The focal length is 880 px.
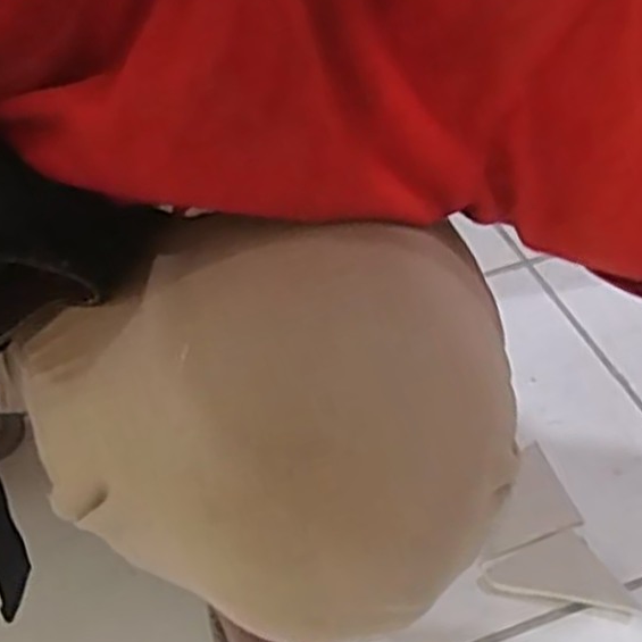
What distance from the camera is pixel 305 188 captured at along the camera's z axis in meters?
0.243

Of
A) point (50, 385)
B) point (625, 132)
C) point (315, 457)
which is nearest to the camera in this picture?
point (315, 457)

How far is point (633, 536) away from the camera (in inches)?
23.69

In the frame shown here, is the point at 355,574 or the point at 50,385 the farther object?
the point at 50,385

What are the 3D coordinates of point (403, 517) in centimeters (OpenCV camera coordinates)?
(2.2, 5.3, 23.7)

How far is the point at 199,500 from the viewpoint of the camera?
224 mm

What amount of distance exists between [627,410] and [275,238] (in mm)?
494

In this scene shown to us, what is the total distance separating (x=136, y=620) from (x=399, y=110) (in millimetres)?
439

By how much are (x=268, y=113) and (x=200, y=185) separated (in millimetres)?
26

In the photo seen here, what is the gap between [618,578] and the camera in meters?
0.577

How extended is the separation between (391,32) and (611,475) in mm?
484

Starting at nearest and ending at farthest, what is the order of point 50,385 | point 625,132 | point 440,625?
1. point 625,132
2. point 50,385
3. point 440,625

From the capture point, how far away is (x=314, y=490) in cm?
22.6

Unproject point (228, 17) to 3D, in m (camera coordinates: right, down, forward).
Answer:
(-0.021, -0.069, 0.202)

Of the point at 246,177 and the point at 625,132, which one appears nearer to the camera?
the point at 246,177

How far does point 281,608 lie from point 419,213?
0.407ft

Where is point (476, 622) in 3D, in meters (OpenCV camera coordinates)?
(0.100, 0.195, 0.571)

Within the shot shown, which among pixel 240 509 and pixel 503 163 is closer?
pixel 240 509

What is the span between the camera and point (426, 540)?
245mm

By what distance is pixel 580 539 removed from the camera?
58.9 centimetres

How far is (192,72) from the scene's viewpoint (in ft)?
0.678

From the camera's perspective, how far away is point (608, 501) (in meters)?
0.621

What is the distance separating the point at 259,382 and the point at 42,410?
101 mm
